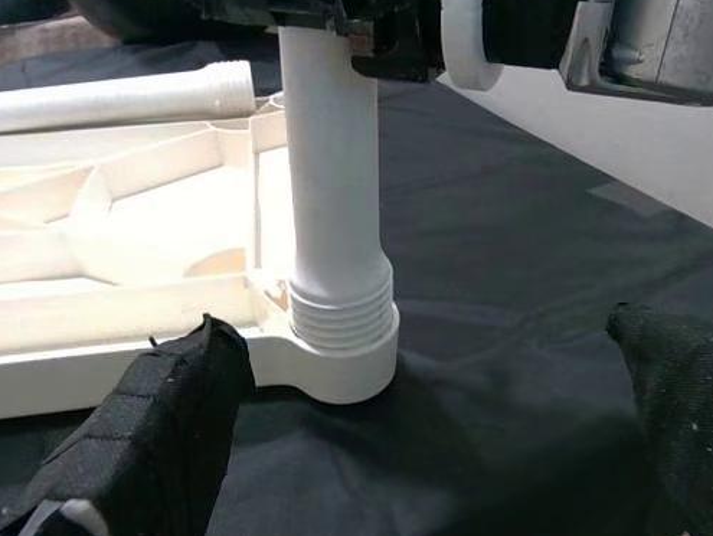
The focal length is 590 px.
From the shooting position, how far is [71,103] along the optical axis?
504 mm

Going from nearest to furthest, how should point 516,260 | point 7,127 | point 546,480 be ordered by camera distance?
point 546,480 → point 516,260 → point 7,127

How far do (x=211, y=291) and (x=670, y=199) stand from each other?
0.374m

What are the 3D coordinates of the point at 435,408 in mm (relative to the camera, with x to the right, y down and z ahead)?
(37, 66, 274)

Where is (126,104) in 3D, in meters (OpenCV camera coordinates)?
(-0.195, -0.139, 0.513)

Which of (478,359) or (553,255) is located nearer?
(478,359)

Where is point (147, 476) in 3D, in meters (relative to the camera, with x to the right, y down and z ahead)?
(-0.024, 0.024, 0.069)

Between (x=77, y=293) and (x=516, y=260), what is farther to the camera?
(x=516, y=260)

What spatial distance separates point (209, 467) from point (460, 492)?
175mm

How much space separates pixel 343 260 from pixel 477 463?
0.342 ft

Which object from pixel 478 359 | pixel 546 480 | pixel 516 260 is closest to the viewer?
pixel 546 480

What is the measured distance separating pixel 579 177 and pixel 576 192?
0.027 m

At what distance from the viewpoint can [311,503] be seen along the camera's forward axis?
0.236m

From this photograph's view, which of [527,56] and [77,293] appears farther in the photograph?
[77,293]

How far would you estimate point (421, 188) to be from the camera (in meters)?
0.462

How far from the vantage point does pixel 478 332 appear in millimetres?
318

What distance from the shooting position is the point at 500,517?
9.06 inches

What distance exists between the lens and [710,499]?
0.234ft

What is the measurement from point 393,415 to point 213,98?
363mm

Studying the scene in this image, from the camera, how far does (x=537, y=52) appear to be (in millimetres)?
158

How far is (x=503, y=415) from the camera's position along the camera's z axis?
10.54 inches

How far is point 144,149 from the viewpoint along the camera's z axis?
0.460m

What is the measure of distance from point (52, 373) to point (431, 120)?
419 mm
